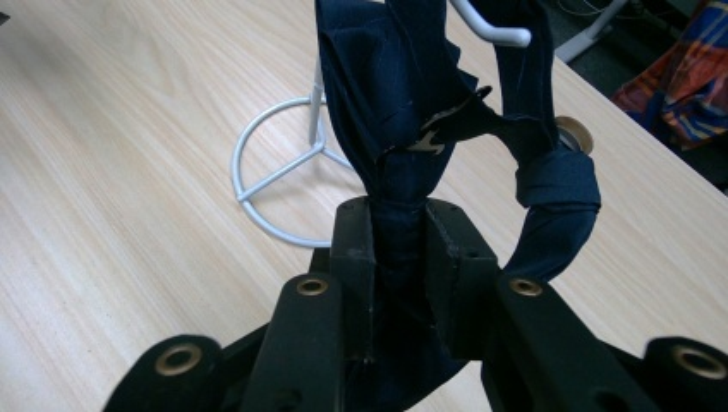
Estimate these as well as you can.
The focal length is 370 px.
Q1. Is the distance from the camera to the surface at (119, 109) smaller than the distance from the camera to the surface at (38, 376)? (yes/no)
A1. no

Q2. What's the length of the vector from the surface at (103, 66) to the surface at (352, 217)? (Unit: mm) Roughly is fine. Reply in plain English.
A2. The surface at (103, 66) and the surface at (352, 217) sit about 321 mm from each other.

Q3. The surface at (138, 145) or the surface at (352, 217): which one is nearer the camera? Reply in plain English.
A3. Of the surface at (138, 145) and the surface at (352, 217), the lower depth value goes to the surface at (352, 217).

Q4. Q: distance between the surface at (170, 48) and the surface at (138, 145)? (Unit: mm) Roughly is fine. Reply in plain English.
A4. The surface at (138, 145) lies at a distance from the surface at (170, 48) of about 100 mm.

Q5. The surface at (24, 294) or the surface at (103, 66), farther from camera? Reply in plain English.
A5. Seen from the camera, of the surface at (24, 294) and the surface at (103, 66) the further one is the surface at (103, 66).

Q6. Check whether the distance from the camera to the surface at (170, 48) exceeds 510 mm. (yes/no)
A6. no

